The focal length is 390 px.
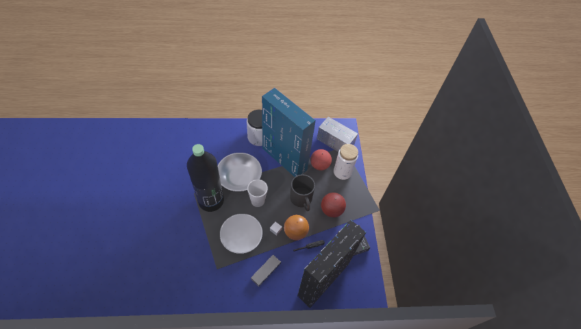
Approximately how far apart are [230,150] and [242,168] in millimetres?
97

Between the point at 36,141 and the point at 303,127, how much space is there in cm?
101.0

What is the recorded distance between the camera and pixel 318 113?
8.576 ft

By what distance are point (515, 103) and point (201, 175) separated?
2.875 ft

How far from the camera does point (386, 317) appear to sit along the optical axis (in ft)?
2.095

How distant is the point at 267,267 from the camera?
47.80 inches

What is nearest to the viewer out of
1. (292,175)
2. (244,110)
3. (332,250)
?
(332,250)

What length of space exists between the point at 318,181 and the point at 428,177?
0.486 m

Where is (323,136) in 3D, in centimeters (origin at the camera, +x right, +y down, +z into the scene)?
(12.5, -10.4, 147.1)

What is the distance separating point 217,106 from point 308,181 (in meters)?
1.445

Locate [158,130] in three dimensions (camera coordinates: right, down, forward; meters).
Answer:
(-0.505, -0.130, 1.495)

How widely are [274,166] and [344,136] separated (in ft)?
0.924

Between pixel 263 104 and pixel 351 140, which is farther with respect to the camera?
pixel 351 140

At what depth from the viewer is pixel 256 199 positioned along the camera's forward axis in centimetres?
128.1

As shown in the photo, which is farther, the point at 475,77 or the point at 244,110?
the point at 244,110

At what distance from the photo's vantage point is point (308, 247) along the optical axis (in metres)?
1.262

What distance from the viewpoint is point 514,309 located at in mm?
1042

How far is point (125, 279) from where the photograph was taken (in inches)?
46.80

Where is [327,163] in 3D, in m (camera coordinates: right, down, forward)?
(0.130, -0.004, 1.388)

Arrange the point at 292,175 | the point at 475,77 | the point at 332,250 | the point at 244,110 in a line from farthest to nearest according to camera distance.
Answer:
1. the point at 244,110
2. the point at 292,175
3. the point at 475,77
4. the point at 332,250

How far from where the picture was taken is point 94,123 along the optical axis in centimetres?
149.7

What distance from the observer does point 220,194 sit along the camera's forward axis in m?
1.275
